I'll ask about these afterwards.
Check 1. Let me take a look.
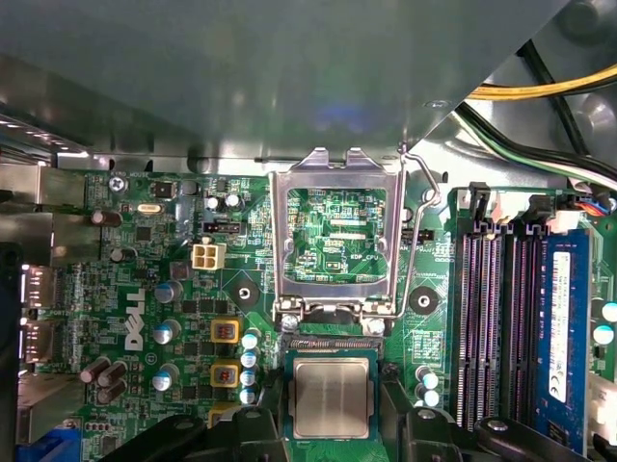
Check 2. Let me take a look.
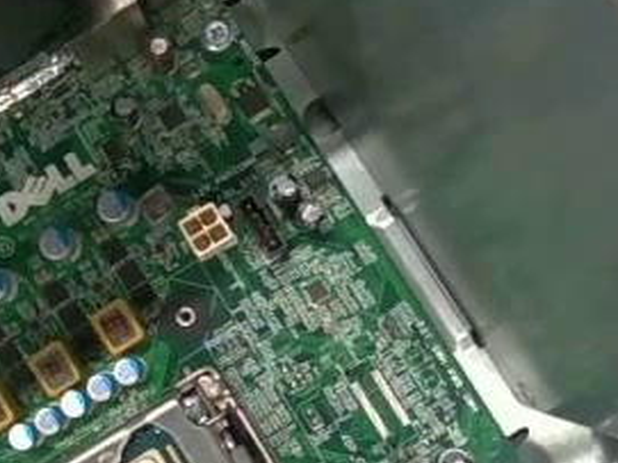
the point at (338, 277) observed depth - 22cm
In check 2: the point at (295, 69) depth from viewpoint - 24cm
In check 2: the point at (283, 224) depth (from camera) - 22cm
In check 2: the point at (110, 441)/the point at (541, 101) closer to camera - the point at (541, 101)
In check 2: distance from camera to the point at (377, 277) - 22cm
